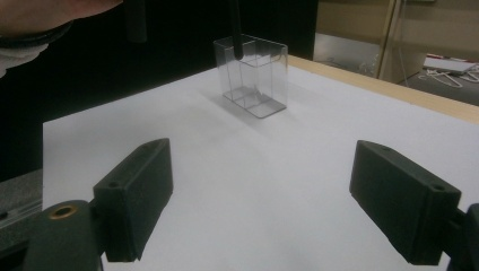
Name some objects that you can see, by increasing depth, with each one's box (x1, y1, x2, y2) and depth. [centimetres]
1. black rod: [229, 0, 244, 60]; 29.5 cm
2. black rod: [123, 0, 147, 43]; 30.4 cm
3. clear plastic container: [214, 35, 288, 117]; 35.4 cm

